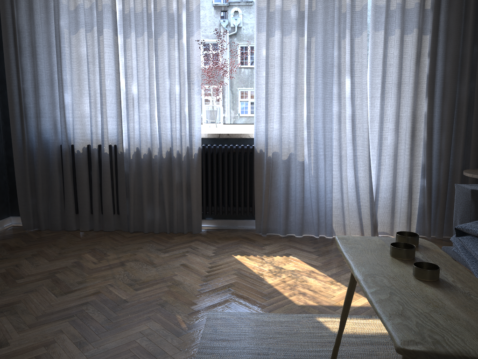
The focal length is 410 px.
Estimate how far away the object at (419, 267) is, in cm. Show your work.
Edge pixels: (396, 237), (439, 276)
Physical span ≈ 17.3 cm
Apparent span = √((439 - 396)² + (276 - 237)²) = 58 px
Depth = focal length × physical span / apparent span = 410 × 17.3 / 58 = 122.3 cm
